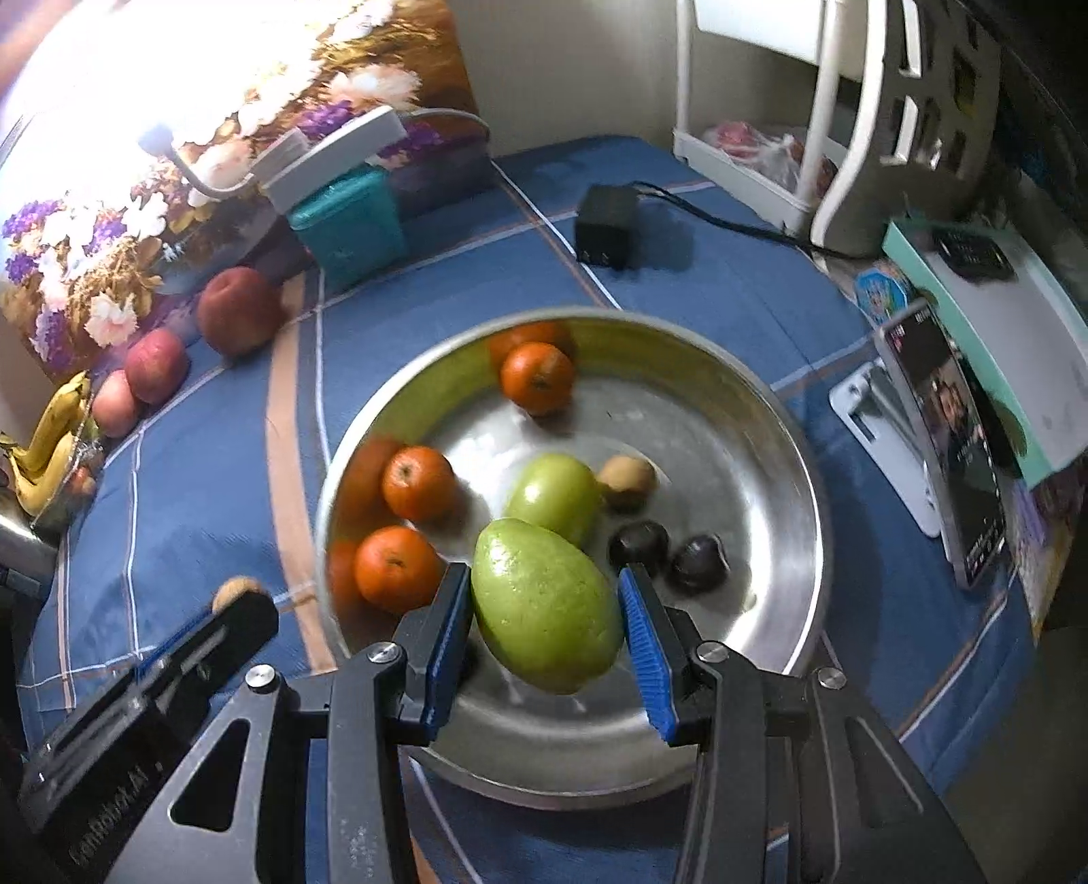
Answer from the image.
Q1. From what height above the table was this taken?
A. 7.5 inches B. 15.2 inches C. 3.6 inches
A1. A. 7.5 inches

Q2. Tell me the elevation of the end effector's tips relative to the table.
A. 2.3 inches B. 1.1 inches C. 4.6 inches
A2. A. 2.3 inches

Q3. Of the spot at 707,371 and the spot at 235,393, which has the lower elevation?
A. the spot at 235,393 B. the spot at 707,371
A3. A. the spot at 235,393

